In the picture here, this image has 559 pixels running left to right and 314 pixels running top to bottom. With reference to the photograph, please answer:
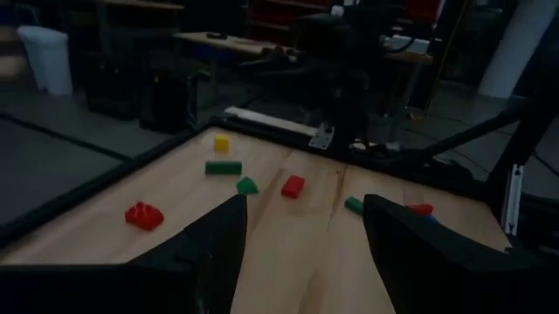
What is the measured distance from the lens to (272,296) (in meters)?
0.363

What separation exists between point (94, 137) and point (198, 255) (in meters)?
2.792

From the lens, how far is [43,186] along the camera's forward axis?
5.711 feet

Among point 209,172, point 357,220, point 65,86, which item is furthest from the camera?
point 65,86

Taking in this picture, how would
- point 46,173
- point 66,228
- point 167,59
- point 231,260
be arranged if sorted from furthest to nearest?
point 167,59
point 46,173
point 66,228
point 231,260

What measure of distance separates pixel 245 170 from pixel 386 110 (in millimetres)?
2861

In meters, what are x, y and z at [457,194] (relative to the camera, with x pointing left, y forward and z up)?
(-0.420, 0.671, -0.085)

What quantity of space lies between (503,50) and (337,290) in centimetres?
558.1

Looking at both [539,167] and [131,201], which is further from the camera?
[539,167]

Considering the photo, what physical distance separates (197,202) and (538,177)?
3.614m

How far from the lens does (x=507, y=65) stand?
4.460m

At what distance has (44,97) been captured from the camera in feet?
9.673

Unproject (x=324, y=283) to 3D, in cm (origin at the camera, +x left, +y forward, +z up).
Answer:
(-6.0, 39.3, -17.4)

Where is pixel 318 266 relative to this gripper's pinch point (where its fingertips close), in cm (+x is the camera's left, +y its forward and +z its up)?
(-4.5, 31.0, -14.0)

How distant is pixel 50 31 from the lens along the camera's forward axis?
2.764 metres

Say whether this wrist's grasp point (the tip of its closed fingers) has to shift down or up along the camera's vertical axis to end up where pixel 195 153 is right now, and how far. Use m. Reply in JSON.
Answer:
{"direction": "up", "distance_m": 0.032}

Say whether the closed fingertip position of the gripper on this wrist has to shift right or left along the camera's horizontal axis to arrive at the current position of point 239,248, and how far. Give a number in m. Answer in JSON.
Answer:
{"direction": "left", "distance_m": 0.024}

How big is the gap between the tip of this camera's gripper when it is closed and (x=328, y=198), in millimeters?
482

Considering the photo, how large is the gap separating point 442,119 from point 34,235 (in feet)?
14.993

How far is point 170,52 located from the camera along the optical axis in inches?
141.37

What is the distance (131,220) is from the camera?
43.2 centimetres

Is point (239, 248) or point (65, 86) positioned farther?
point (65, 86)

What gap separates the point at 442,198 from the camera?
64.8 centimetres

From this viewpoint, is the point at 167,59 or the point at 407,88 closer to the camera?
the point at 407,88

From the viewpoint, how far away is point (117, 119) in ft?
8.924

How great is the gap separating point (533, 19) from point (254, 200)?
5.623 m

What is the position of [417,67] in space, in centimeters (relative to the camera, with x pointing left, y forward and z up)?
(-120.5, 248.0, 81.3)
